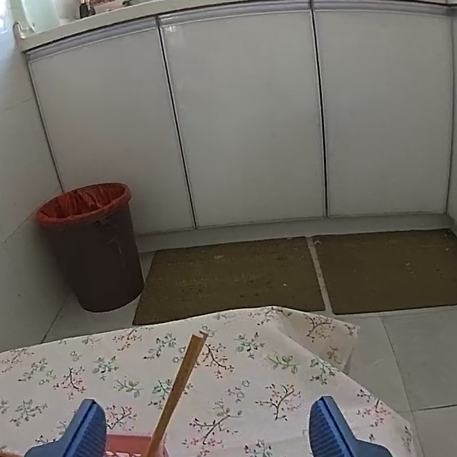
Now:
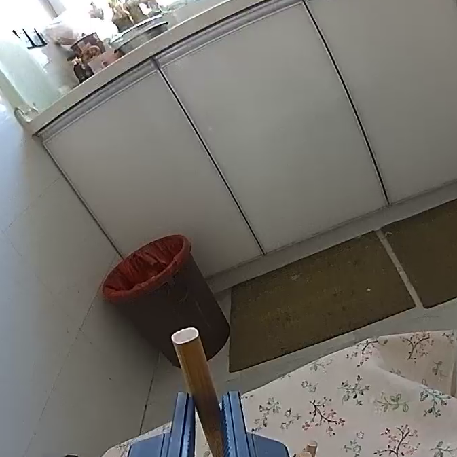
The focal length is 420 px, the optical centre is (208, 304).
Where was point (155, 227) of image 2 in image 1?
[103, 172]
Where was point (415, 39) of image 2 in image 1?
[401, 76]
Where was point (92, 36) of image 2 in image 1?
out of view
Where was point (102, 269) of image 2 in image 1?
[42, 196]
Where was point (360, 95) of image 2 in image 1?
[332, 109]
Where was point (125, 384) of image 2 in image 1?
[31, 309]
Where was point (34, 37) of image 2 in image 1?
out of view
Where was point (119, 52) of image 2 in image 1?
[127, 3]
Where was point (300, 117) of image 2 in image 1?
[270, 110]
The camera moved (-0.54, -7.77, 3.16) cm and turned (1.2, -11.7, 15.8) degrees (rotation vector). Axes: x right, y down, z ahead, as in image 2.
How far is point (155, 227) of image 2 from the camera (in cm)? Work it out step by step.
Same point in image 1: (103, 172)
Lens distortion: too large to triangulate
Depth ≈ 122.6 cm
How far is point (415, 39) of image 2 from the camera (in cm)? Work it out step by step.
Same point in image 1: (401, 76)
Lens distortion: too large to triangulate
Depth ≈ 81.3 cm
